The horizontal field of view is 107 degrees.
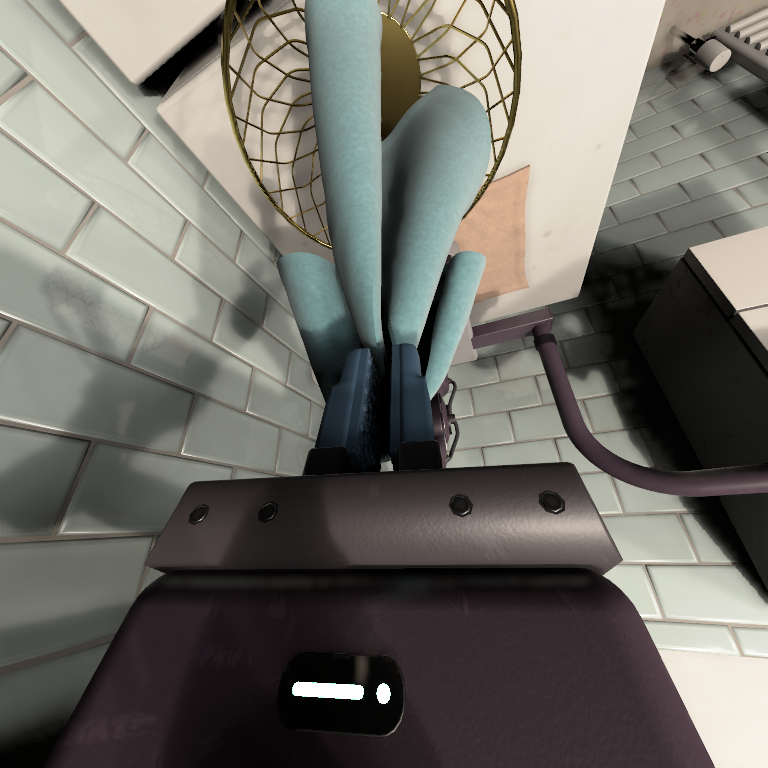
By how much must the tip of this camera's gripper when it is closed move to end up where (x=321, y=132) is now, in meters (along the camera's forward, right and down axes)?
(0.029, -0.037, -0.140)

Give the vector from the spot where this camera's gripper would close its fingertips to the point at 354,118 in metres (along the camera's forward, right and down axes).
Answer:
(0.018, -0.017, -0.139)

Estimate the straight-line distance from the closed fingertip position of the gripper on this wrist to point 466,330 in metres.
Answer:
0.373

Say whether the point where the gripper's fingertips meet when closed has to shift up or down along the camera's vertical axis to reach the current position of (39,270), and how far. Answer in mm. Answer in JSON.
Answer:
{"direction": "up", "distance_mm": 94}

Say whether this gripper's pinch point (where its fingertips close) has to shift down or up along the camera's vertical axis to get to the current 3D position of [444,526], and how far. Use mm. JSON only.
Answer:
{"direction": "down", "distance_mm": 31}

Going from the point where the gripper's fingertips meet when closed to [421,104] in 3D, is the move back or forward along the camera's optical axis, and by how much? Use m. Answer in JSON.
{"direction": "forward", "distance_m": 0.096}

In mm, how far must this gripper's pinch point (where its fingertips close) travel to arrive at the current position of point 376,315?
29

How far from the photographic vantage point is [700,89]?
0.821m

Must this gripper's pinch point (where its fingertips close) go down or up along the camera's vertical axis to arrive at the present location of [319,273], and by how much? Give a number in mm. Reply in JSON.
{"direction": "up", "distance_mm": 61}

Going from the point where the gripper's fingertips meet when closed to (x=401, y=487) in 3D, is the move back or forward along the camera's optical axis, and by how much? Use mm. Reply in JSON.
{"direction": "back", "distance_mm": 68}

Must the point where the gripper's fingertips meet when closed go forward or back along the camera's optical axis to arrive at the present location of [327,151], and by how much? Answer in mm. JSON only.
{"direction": "forward", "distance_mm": 23}

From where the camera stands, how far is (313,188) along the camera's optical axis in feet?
1.398

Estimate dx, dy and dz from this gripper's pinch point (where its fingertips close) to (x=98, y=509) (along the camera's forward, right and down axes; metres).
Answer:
(0.112, -0.248, 0.111)

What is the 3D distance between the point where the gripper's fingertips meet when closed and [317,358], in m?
0.046

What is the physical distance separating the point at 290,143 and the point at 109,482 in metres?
0.445

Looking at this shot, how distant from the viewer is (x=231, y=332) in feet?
1.364

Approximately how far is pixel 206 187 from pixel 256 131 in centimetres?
12.7

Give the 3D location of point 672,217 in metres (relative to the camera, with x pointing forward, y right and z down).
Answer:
(0.702, 0.721, -0.416)

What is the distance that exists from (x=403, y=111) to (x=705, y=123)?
3.370 ft

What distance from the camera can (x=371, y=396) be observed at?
11.0 centimetres
